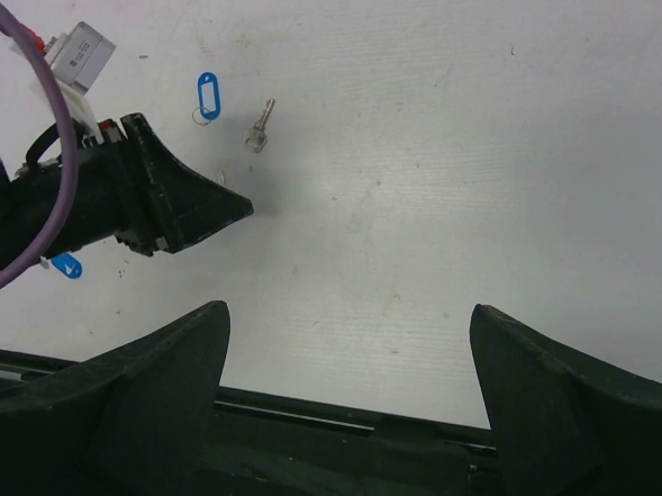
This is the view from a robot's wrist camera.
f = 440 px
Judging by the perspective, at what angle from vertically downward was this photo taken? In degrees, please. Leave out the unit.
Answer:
22
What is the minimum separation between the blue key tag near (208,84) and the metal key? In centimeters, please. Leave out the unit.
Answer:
3.8
